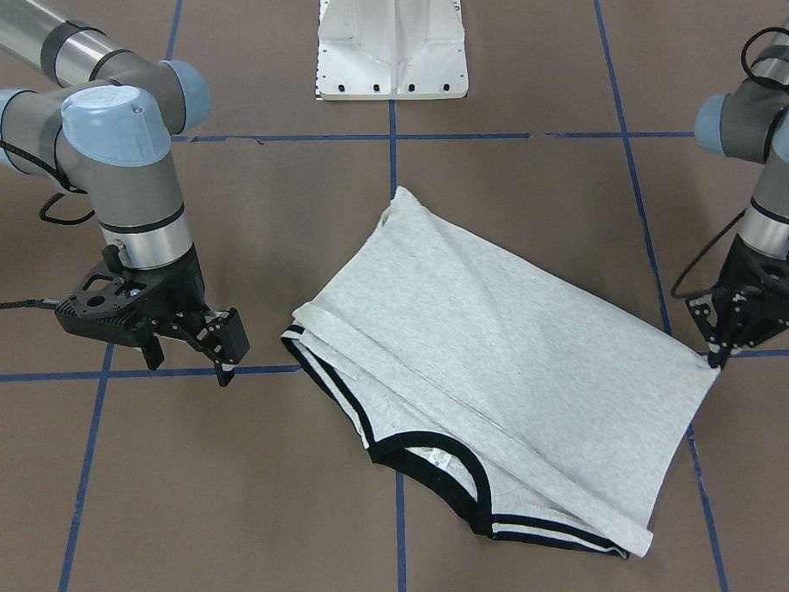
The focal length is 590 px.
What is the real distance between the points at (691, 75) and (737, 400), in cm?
60.2
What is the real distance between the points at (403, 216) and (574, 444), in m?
0.404
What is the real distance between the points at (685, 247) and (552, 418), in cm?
36.2
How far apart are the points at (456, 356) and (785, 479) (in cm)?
46.7
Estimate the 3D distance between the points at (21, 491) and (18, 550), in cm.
7.0
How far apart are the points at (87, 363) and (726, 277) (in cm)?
83.8
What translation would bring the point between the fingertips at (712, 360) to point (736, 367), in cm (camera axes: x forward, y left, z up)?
6.8, -6.6, -1.8
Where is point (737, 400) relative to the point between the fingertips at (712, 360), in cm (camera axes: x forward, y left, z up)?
5.6, -6.1, -6.4
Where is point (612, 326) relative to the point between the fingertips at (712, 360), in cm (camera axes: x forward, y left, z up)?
4.5, 11.8, 4.1
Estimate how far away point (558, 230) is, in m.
0.936
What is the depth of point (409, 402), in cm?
80.8
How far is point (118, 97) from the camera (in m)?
0.490
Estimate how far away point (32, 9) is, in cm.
64.6
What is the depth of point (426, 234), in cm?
87.9
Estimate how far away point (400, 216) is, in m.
0.890
